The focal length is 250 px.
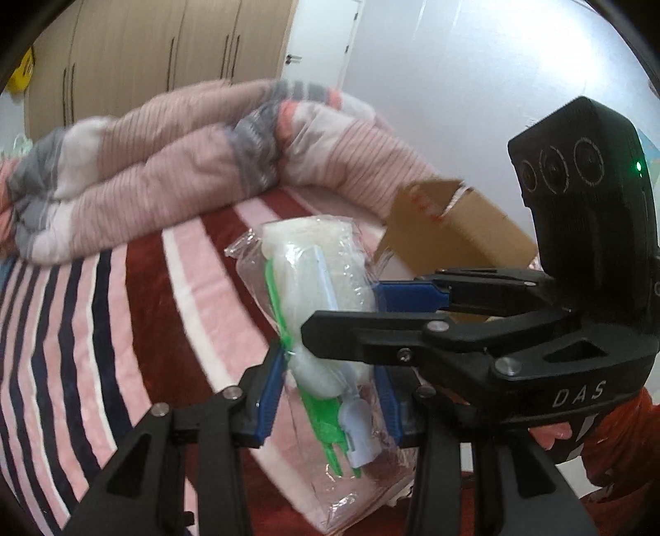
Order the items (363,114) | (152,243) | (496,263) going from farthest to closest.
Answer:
(363,114) → (152,243) → (496,263)

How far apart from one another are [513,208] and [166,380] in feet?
6.978

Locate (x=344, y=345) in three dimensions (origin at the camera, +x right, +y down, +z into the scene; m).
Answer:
(0.005, 0.024, 0.090)

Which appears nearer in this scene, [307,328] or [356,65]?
[307,328]

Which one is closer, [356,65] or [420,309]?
[420,309]

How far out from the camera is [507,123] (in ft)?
4.098

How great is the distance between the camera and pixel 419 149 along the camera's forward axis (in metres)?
2.011

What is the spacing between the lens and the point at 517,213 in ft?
4.858

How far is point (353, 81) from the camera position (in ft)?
7.324

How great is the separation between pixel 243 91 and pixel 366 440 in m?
0.616

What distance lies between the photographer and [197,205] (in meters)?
0.409

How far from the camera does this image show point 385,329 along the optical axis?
3.34 inches

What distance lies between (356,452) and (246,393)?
2.52 inches

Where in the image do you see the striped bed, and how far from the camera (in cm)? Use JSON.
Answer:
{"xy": [136, 297], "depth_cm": 27.7}

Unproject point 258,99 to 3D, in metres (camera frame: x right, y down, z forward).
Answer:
(-0.157, -0.398, 0.442)

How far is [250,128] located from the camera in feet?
1.354

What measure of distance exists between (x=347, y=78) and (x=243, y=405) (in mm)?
3260

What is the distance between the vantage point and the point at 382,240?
28.6 centimetres

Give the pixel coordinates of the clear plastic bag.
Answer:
(318,297)
